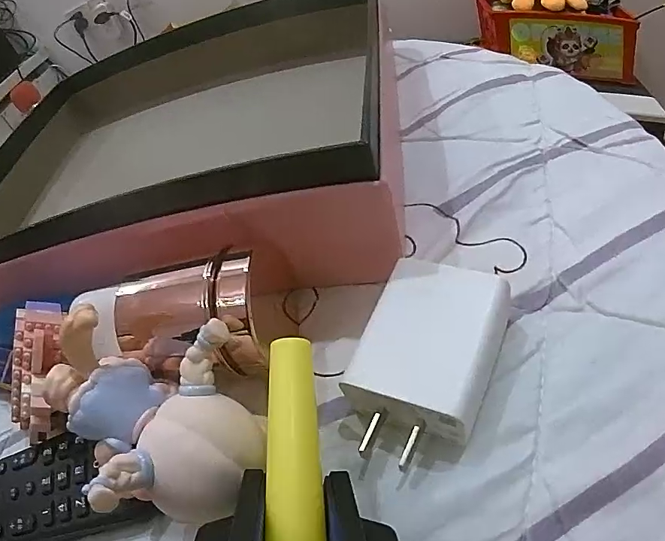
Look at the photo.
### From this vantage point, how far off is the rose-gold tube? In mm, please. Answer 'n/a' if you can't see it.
139 millimeters from the camera.

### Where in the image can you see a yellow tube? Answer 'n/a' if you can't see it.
(294,427)

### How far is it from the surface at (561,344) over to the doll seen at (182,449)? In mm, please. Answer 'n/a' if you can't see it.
About 121 millimeters apart.

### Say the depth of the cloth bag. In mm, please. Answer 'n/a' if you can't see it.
n/a

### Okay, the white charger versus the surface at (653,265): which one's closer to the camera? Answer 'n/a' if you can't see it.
Going with the white charger.

